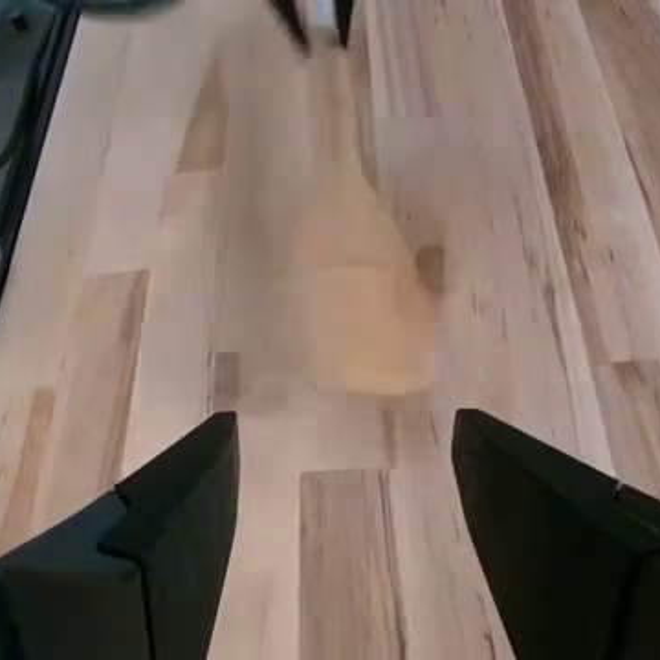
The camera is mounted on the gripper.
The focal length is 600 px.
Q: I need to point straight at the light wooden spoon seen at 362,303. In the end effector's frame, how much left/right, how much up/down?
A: 0.8 inches to the right; 1.5 inches down
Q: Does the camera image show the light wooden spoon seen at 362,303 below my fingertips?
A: no
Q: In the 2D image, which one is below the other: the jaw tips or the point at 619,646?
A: the point at 619,646
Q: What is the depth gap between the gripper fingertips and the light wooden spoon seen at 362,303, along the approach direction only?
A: 7.5 inches
